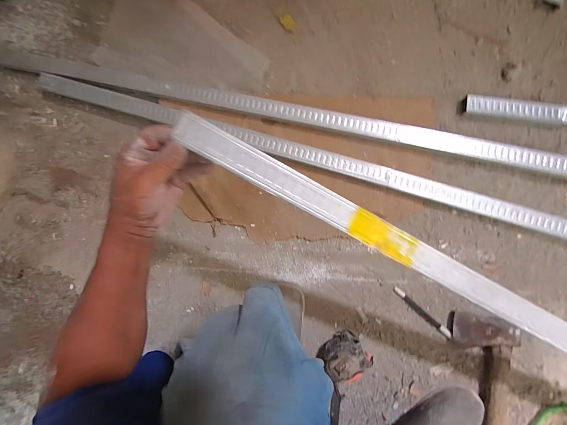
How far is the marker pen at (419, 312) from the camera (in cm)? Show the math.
Opposite edges: (392, 287), (452, 338)
Real size parallel to the image plane: about 15.5 cm
Apparent size = sqrt((452 - 392)^2 + (338 - 287)^2) = 79 px
Focal length: about 270 px
Distance = focal length * real size / apparent size = 270 * 15.5 / 79 = 53.0 cm
